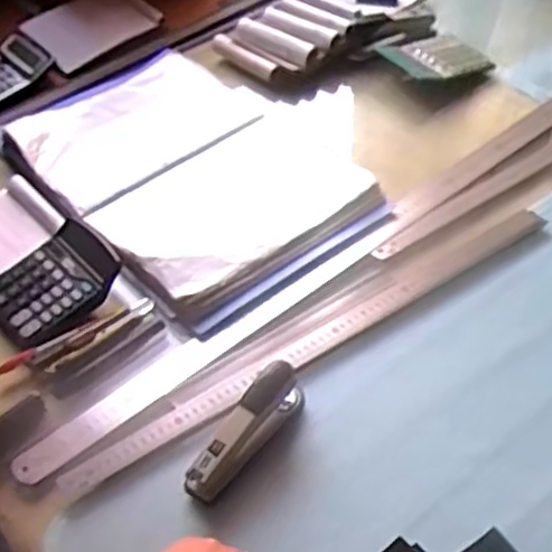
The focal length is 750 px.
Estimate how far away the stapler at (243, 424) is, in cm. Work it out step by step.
Edge pixels: (295, 372), (184, 490)
Physical size ≈ 15.3 cm
Size in the image = √((295 − 184)² + (490 − 372)²) = 162 px
Depth = focal length × physical size ÷ size in the image = 750 × 15.3 ÷ 162 = 70.8 cm
